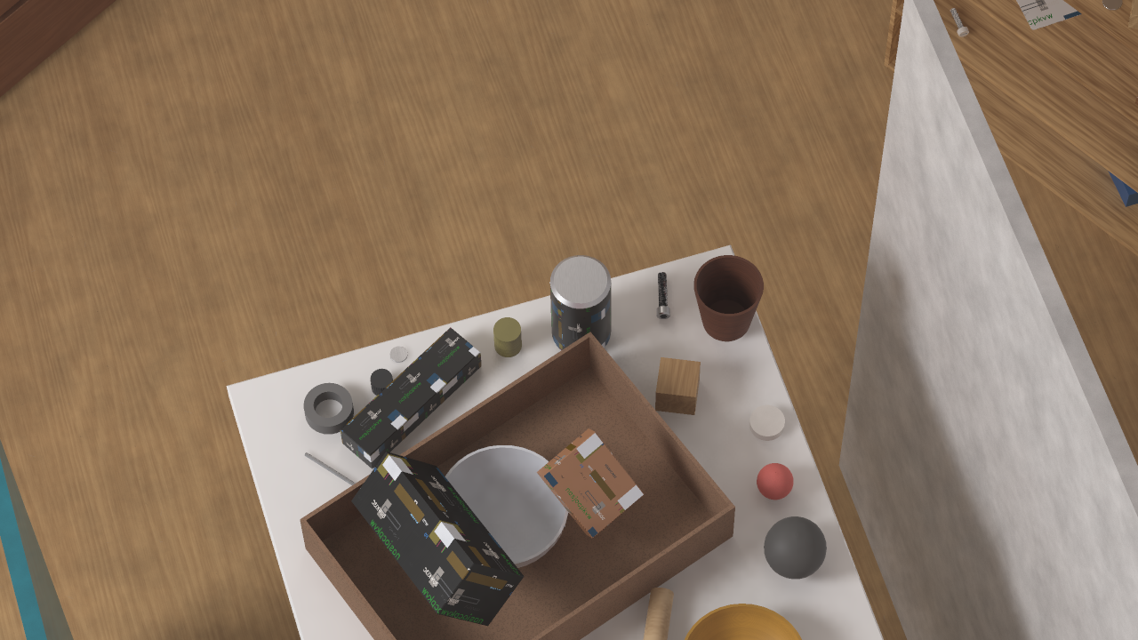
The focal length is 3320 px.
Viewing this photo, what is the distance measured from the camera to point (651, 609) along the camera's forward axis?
3509mm

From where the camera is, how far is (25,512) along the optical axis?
3.754 meters

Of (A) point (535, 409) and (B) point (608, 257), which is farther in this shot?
(B) point (608, 257)

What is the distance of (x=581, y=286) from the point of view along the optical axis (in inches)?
140.95

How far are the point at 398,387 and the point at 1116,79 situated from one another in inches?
47.61

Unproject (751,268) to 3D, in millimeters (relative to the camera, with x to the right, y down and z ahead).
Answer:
(200, -56, 3640)

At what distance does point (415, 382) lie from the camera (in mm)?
3625

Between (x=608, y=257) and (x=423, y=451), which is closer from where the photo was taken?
(x=423, y=451)

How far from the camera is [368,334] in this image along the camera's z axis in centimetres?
449.5

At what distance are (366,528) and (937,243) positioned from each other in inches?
27.04

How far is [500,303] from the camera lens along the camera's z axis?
14.815 ft

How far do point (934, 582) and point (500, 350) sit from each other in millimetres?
693

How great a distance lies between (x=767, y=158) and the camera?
4.620 metres

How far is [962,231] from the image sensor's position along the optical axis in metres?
3.449

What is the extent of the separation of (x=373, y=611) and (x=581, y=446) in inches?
10.94

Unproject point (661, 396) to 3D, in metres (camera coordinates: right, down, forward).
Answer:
(0.101, 0.083, 3.611)

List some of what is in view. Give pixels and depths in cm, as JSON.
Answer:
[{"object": "cap", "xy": [380, 380], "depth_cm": 364.2}]

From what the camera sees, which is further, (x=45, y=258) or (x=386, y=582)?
(x=45, y=258)
